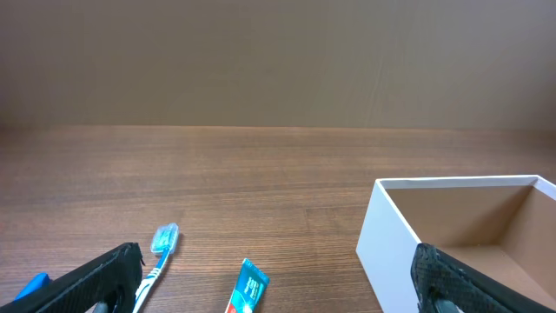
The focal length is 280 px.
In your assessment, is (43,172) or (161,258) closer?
(161,258)

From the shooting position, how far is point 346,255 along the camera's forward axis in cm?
32.0

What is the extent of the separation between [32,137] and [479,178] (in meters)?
0.705

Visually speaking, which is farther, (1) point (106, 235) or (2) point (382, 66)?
(2) point (382, 66)

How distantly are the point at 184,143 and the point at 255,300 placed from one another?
357mm

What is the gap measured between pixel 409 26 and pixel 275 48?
261mm

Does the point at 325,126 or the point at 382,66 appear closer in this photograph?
the point at 382,66

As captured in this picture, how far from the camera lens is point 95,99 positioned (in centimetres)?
55.4

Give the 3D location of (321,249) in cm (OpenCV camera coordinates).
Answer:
(4.9, 10.6, 32.7)

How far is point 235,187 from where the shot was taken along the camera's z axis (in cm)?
42.1

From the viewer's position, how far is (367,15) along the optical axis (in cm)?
52.1

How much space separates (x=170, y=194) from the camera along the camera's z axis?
39.8 centimetres

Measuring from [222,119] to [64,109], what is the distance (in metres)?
0.313

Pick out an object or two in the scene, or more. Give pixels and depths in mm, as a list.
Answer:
- toothbrush (158, 253): 301 mm
- toothpaste (248, 291): 254 mm

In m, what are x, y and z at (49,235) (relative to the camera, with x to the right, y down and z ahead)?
(-0.263, 0.089, 0.320)

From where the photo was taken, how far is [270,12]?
0.505 meters

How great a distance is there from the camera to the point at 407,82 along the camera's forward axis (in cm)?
59.6

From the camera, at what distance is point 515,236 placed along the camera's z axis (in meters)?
0.324
